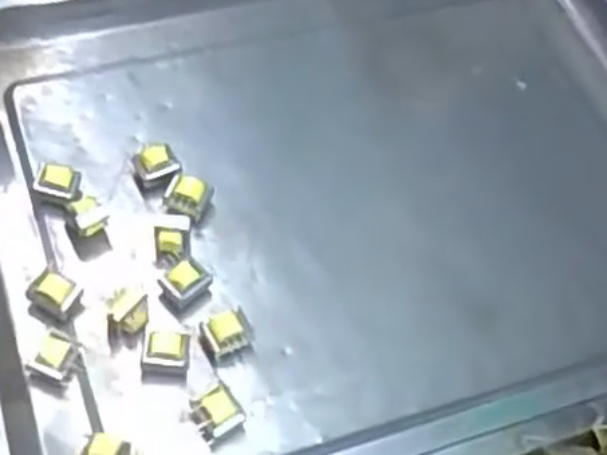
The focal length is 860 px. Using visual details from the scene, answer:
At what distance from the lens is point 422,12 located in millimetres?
501

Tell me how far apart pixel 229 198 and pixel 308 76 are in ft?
0.29

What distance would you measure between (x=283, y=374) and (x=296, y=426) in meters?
0.03

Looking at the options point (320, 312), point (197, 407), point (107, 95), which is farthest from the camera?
point (107, 95)

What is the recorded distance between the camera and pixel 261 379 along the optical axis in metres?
0.38

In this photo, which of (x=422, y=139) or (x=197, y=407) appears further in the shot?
(x=422, y=139)

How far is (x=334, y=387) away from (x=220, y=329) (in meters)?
0.06

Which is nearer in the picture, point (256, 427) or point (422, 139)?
point (256, 427)

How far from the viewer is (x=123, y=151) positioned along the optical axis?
1.423 ft

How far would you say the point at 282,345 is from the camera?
388 millimetres

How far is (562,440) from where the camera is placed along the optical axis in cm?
35.8

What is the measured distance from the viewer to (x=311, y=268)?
418 millimetres

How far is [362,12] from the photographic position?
1.604 feet

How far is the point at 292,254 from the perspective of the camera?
0.42m

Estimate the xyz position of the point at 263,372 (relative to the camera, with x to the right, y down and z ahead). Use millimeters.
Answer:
(-18, 65, 380)

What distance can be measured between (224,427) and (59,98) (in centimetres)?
20.0

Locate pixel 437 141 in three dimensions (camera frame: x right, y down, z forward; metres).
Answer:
(0.071, -0.046, 0.469)

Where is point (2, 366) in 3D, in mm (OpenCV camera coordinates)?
(-128, 59, 355)

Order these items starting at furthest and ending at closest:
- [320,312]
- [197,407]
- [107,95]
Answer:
[107,95] > [320,312] > [197,407]

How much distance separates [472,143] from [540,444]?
0.585 feet

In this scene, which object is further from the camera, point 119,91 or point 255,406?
point 119,91

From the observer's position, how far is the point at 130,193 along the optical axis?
0.42 meters

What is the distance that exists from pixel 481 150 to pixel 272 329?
0.16 metres
